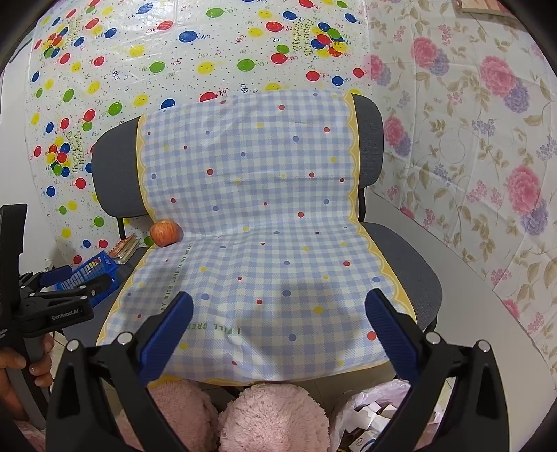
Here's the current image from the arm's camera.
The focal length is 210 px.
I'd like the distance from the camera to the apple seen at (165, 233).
About 49.8 centimeters
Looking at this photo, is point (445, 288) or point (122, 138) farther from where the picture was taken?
Point (445, 288)
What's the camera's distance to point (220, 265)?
About 42.8 centimeters
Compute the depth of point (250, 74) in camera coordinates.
About 51.2 centimeters
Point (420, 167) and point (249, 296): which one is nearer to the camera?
Point (249, 296)
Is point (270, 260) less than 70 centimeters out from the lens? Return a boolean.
True
